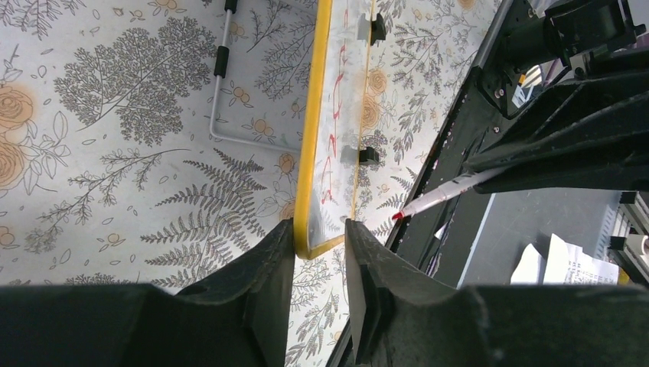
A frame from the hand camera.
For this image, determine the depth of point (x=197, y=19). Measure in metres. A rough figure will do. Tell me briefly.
The estimated depth of point (x=197, y=19) from the camera is 0.29 metres.
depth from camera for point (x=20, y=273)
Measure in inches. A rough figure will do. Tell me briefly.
In camera coordinates, point (x=20, y=273) has a depth of 9 inches.
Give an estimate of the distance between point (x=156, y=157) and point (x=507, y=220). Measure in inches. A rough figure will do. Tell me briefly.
Measured point to point, point (x=156, y=157) and point (x=507, y=220) are 19 inches apart.
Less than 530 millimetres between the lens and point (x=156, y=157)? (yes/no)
Yes.
